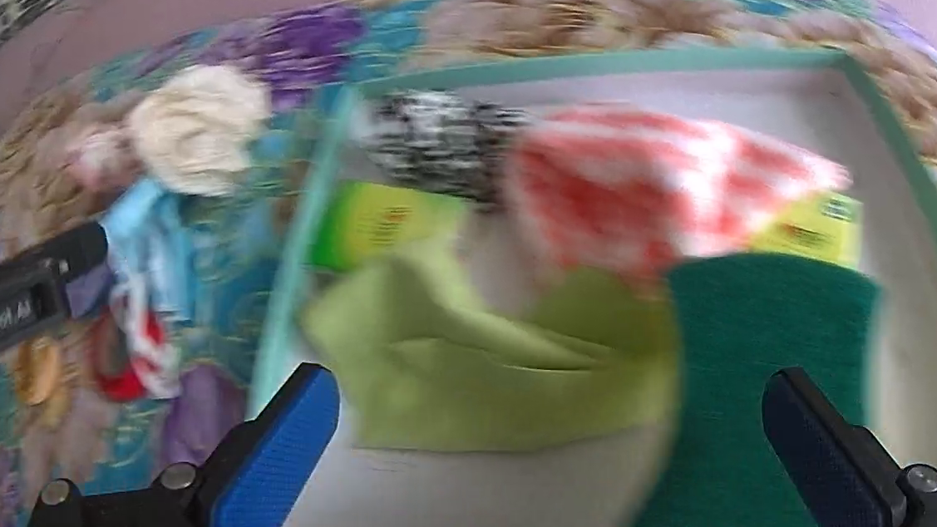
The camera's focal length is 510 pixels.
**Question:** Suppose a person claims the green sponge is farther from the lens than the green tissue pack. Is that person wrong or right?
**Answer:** wrong

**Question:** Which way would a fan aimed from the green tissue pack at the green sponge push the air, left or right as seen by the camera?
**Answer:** right

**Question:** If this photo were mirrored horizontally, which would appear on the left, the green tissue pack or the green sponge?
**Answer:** the green sponge

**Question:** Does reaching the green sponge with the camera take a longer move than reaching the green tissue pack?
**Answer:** no

